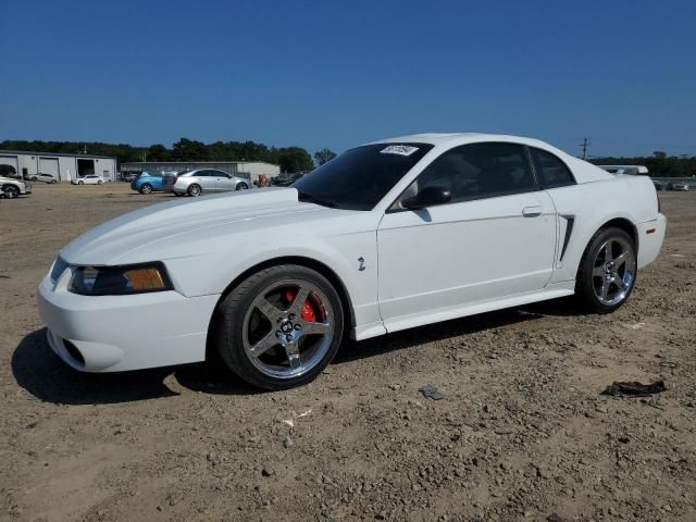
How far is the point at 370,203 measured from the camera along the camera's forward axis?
11.2ft

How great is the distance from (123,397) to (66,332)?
524 millimetres

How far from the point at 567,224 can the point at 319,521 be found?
3049mm

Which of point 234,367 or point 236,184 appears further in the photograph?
point 236,184

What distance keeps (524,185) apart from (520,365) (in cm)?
139

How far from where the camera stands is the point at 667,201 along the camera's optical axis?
2295cm

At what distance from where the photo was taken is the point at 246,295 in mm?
2914

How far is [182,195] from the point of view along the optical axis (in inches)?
1098

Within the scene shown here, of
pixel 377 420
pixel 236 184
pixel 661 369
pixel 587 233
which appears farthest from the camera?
pixel 236 184

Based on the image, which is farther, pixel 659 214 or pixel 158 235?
pixel 659 214

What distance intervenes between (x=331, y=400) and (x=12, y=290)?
400 centimetres

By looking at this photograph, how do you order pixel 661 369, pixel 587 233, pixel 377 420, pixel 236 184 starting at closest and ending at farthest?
pixel 377 420, pixel 661 369, pixel 587 233, pixel 236 184

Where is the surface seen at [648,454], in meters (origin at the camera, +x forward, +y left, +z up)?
(2.40, -1.34, -0.86)

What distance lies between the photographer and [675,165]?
7956 centimetres

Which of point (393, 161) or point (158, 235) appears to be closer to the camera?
point (158, 235)

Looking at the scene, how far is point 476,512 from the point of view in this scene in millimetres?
2020

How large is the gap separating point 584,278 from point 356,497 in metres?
2.96

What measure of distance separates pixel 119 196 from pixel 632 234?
2840cm

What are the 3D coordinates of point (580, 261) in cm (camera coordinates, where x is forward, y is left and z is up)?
(427, -184, 0)

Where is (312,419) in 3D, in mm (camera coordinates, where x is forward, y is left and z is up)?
(2760, 181, -809)

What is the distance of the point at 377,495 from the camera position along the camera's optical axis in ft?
6.97

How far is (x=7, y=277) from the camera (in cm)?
596

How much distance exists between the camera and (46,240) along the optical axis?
9.21 m
